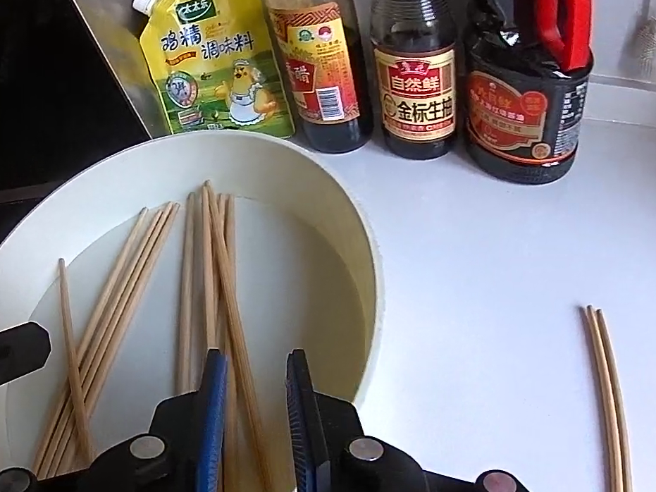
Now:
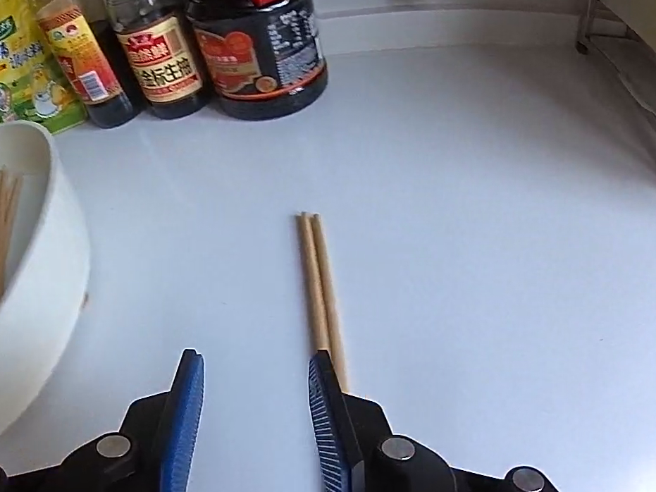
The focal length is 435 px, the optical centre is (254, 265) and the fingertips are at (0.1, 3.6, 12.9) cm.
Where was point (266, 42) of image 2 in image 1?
[558, 109]
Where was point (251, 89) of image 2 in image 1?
[525, 152]
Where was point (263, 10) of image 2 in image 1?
[565, 76]
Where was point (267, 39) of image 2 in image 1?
[560, 106]
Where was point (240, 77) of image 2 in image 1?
[519, 138]
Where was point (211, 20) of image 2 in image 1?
[501, 67]
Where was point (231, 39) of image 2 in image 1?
[528, 97]
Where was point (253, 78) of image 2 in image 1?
[532, 142]
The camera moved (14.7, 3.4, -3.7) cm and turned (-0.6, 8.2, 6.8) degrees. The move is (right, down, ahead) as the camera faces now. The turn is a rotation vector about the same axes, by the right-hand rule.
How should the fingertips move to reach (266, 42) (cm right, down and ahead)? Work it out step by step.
Same point in image 1: (558, 109)
Lens distortion: too large to triangulate
Depth ≈ 28.8 cm
Right of the camera ≈ 0.9 cm
Down from the camera ≈ -16.3 cm
Offset = (right, down, depth) - fingertips = (0.9, -16.3, 28.8) - (0.1, 3.6, 12.9) = (0.8, -19.9, 15.9) cm
Between the fingers? no
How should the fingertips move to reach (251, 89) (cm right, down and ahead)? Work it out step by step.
Same point in image 1: (525, 152)
Lens distortion: too large to triangulate
Depth ≈ 32.3 cm
Right of the camera ≈ -0.2 cm
Down from the camera ≈ -13.8 cm
Offset = (right, down, depth) - fingertips = (-0.2, -13.8, 32.3) - (0.1, 3.6, 12.9) = (-0.3, -17.4, 19.4) cm
Between the fingers? no
